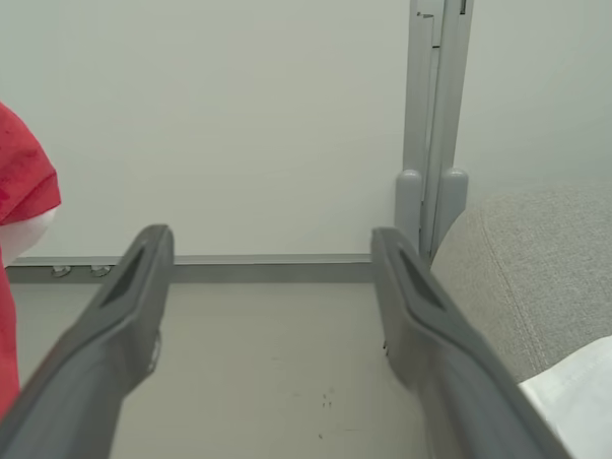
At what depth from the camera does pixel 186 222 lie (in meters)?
0.885

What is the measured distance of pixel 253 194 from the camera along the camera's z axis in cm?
85.3

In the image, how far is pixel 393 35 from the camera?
717 millimetres

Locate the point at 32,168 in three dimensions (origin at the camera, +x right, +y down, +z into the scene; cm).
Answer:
(-12.1, -2.8, 20.9)

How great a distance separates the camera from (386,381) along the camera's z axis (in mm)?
767

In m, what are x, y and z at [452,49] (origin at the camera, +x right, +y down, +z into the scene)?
(0.205, -0.254, 0.724)

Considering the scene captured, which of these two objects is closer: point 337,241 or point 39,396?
point 39,396

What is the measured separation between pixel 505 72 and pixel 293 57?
303 mm

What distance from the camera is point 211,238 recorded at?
90.3cm

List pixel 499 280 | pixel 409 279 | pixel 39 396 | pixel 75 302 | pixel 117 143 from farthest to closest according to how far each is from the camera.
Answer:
pixel 75 302 > pixel 117 143 > pixel 499 280 > pixel 409 279 > pixel 39 396

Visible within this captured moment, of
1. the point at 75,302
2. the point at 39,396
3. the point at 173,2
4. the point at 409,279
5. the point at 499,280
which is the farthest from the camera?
the point at 75,302

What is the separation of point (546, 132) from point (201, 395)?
659mm

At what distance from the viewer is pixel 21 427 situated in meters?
0.062

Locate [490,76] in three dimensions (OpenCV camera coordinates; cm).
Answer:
(26.3, -21.9, 74.0)

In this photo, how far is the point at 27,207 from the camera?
21.3 cm

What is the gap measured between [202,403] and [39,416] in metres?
0.732

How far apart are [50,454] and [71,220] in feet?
3.043

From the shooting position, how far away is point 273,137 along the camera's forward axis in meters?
0.799

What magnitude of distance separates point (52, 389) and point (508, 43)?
0.772 m

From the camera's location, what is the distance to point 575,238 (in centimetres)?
43.1

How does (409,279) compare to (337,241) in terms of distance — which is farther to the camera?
(337,241)

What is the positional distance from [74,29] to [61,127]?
0.165 meters

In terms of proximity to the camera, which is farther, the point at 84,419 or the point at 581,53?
the point at 581,53
